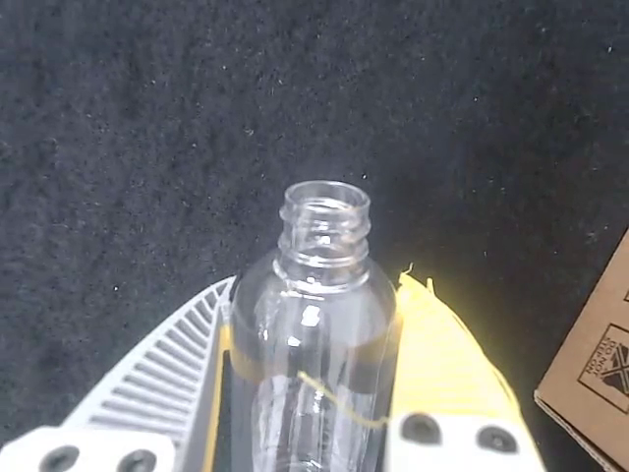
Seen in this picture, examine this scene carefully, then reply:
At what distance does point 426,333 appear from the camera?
0.106m

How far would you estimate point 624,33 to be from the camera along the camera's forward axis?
154mm

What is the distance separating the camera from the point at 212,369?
0.098m

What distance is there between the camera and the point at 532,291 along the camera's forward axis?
163 millimetres

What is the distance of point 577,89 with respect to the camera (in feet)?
0.509

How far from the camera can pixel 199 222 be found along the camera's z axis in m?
0.156

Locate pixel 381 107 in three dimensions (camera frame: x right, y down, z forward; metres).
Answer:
(0.027, -0.042, 0.153)

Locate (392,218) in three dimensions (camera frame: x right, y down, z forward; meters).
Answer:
(0.032, -0.004, 0.158)

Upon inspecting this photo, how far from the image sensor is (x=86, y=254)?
0.513ft

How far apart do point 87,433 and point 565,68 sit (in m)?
0.174

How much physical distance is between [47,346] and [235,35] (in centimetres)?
12.6

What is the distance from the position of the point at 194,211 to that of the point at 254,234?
2.2 cm

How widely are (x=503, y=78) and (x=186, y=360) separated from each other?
0.136 m

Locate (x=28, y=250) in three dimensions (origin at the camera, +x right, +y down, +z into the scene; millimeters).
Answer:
(-95, 7, 156)

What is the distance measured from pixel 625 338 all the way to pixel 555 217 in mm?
45

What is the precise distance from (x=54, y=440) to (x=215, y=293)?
0.053 m

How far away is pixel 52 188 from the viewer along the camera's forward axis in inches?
6.05

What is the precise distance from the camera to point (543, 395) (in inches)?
6.45
